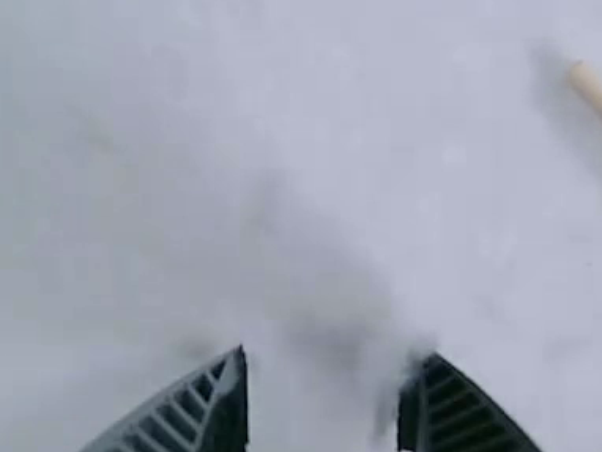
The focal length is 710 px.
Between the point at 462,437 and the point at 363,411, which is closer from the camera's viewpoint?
the point at 462,437

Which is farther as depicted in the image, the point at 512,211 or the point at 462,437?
the point at 512,211

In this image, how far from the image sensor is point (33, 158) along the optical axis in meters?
0.12

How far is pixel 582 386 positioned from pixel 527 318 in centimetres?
1.8

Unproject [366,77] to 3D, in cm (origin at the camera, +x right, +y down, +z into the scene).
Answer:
(1.1, -2.5, 12.1)

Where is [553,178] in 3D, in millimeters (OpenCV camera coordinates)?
(44, -8, 125)

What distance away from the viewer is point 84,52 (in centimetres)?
11.9

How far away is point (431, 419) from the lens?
0.355 ft

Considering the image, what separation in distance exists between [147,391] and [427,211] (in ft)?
0.20

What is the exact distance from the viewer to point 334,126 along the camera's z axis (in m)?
0.12

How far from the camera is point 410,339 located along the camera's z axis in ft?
0.43

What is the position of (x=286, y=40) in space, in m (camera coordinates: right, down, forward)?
(-0.003, -0.031, 0.119)

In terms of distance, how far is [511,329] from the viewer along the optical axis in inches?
5.18

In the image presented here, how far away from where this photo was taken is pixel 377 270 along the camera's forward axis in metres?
0.13

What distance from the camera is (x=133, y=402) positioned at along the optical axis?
13.4cm

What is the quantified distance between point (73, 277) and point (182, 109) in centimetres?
3.6

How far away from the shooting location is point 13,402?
0.13 meters

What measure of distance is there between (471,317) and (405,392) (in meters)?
0.02

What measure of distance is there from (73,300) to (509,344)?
8.1 centimetres

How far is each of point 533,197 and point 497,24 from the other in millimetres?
30
